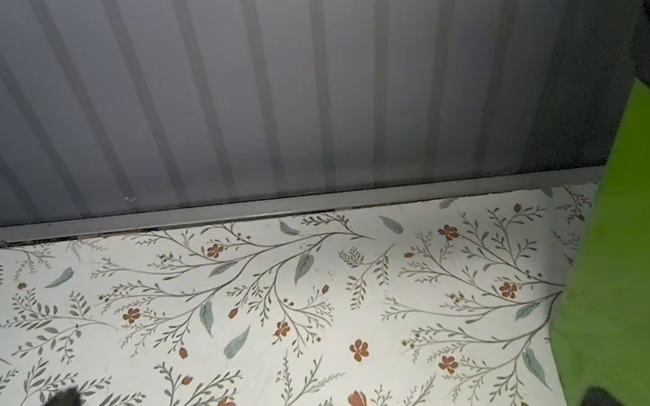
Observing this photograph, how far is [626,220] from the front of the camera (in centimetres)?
28.4

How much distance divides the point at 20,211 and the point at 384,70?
1.434ft

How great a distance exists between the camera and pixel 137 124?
48.9cm

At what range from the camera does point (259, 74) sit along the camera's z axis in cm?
45.5

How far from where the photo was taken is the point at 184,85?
458 millimetres

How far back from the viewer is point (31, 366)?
1.490ft

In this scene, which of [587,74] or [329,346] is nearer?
[329,346]

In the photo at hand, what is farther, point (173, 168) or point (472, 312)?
point (173, 168)

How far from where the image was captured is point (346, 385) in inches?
16.73

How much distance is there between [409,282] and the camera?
18.79 inches

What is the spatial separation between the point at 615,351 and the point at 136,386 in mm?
362

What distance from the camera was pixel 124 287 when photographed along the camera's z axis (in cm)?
49.4

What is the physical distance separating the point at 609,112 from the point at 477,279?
22.7 cm

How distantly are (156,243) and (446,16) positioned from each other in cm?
35.6

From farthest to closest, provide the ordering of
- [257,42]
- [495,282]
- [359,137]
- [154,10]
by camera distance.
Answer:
[359,137]
[495,282]
[257,42]
[154,10]

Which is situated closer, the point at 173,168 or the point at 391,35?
the point at 391,35

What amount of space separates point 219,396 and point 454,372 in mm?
193

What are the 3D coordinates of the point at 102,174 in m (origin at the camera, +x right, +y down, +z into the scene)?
(-0.240, -0.031, 0.536)

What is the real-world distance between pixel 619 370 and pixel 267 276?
0.296 metres

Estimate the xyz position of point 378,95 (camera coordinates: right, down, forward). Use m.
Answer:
(0.053, -0.101, 0.482)

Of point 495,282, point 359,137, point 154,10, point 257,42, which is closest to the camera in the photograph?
point 154,10

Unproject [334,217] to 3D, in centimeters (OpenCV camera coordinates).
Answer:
(1.1, 1.2, 52.9)

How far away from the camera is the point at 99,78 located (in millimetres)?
447
